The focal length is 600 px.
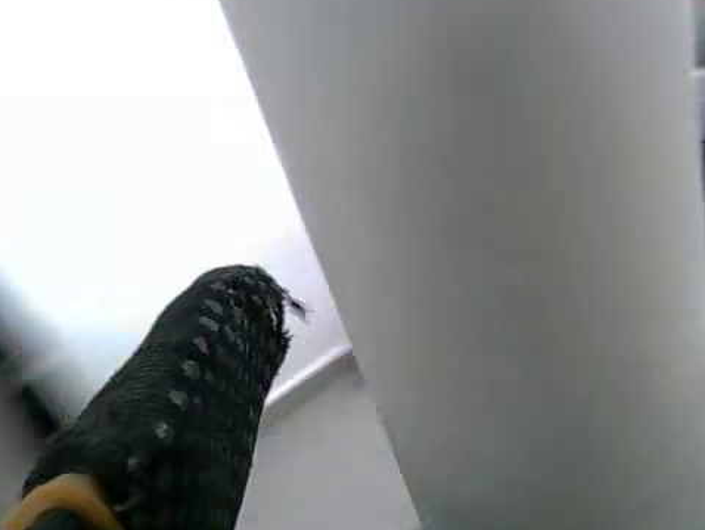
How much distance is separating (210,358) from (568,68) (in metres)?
0.05

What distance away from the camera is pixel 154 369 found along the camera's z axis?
0.07 metres

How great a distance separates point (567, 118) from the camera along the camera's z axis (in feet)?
0.15

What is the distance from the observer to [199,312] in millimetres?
81

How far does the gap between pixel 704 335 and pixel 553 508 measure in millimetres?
22

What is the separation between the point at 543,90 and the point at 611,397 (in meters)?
0.03

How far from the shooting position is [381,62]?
0.04m

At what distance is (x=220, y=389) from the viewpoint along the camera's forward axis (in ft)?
0.23

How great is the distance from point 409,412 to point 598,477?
19 mm

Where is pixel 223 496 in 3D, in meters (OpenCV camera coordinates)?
(-0.014, 0.026, 0.069)

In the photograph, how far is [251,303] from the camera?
0.293ft

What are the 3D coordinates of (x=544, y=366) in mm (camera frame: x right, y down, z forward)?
(17, 9, 52)

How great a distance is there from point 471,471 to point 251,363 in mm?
35

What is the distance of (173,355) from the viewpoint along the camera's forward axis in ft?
0.23

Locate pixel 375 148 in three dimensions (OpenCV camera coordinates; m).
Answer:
(0.002, -0.010, 0.048)

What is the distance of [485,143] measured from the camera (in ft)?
0.15

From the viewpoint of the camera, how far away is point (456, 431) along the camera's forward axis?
5.8 cm

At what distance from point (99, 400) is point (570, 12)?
0.06 meters
